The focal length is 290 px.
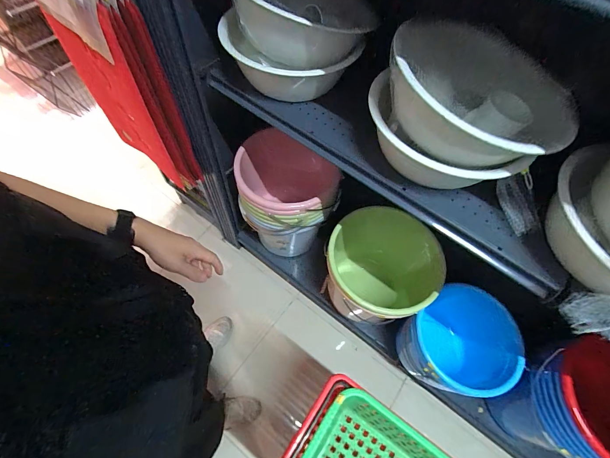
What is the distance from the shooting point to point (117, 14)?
589mm

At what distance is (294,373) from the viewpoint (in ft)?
4.052

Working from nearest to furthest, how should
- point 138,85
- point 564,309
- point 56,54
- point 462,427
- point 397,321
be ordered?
point 564,309 → point 138,85 → point 397,321 → point 462,427 → point 56,54

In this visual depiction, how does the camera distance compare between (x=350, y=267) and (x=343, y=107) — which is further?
(x=350, y=267)

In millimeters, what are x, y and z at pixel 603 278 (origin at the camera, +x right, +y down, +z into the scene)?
(465, 78, 458)

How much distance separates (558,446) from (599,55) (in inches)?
38.56

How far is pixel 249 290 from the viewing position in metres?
1.391

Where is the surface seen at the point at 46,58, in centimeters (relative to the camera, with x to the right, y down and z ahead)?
(-135.3, -89.3, 154.3)

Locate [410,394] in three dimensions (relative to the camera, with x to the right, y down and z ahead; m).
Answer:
(0.472, 0.735, 1.316)

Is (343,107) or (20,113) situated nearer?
(343,107)

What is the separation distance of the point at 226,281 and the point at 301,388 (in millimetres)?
567

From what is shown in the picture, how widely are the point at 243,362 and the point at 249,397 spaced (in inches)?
5.17

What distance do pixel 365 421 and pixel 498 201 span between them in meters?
0.559

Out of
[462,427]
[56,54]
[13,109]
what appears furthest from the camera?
[13,109]

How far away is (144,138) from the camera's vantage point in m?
0.927

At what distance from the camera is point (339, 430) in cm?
67.9

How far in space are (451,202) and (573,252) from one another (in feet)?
0.681

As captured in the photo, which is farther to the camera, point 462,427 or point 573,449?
point 462,427

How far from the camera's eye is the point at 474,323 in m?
1.006

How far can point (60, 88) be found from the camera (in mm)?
1672

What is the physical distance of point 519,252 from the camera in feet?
1.809

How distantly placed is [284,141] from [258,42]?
15.57 inches

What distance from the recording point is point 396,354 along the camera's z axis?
114.8 centimetres
